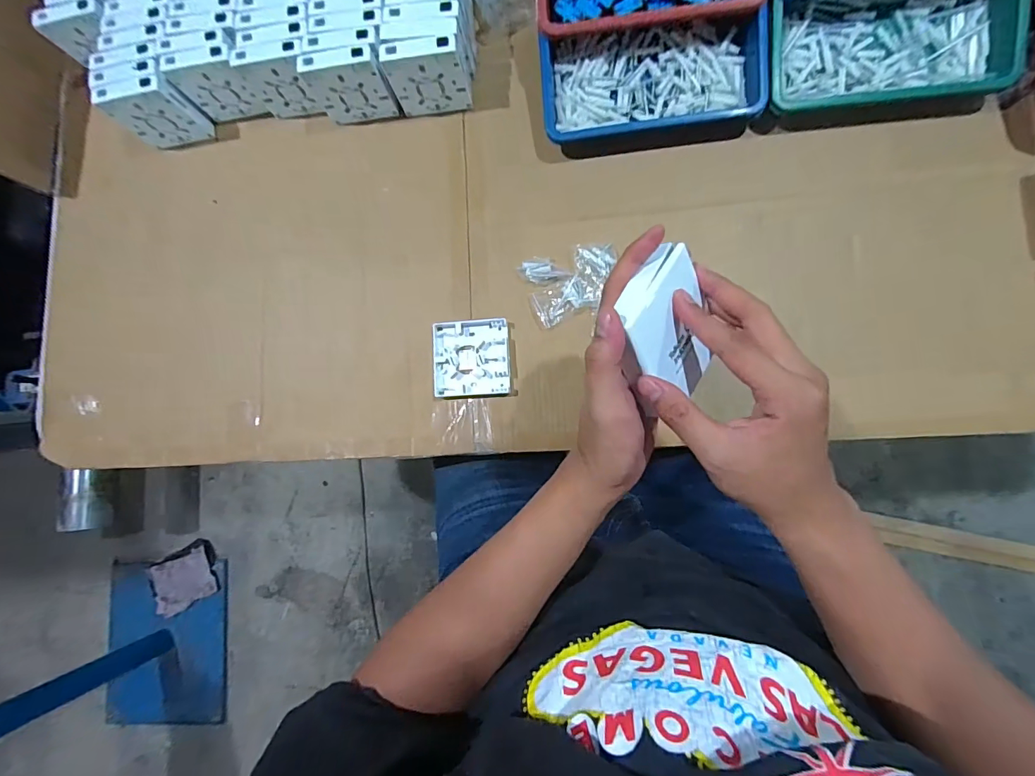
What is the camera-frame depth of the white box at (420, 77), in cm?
51.6
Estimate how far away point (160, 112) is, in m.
0.540
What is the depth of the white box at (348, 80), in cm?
52.7
